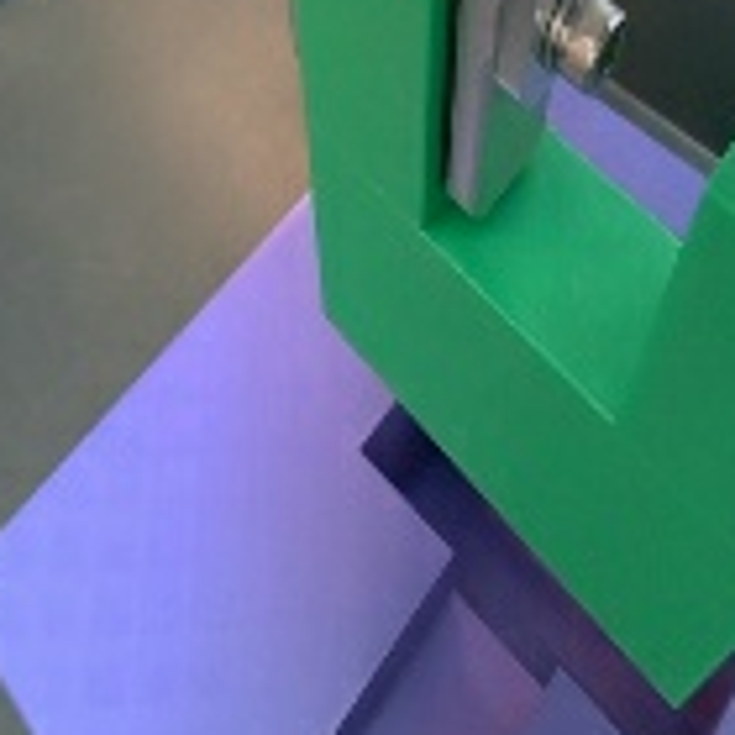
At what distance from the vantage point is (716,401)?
0.362 feet

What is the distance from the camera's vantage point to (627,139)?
27.9 centimetres

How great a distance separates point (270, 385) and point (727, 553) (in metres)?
0.147

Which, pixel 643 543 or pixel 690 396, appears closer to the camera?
pixel 690 396

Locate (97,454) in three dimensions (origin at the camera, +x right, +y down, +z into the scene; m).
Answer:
(-0.078, 0.019, 0.241)

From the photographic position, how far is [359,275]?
0.171 meters

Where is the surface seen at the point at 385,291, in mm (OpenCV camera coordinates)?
(4, -12, 166)

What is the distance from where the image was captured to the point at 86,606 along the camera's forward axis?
22.4 cm

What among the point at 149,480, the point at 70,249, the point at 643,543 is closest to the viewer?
the point at 643,543

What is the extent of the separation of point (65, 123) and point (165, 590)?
209mm

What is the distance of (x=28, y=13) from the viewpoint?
0.399 metres

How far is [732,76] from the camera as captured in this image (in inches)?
12.90

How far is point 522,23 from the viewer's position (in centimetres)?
10.8

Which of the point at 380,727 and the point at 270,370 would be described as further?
the point at 270,370

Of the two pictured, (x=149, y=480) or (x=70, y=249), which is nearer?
(x=149, y=480)

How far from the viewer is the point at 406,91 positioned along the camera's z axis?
12.5cm

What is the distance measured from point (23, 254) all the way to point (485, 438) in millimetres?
243

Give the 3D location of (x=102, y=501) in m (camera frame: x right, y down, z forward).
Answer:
(-0.075, 0.028, 0.235)

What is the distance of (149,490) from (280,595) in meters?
0.045

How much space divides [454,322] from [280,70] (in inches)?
9.76

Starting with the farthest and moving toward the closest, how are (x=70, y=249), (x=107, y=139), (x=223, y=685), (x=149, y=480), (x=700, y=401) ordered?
(x=107, y=139)
(x=70, y=249)
(x=149, y=480)
(x=223, y=685)
(x=700, y=401)

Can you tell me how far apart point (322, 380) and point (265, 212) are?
0.111m

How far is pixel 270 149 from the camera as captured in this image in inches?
13.98
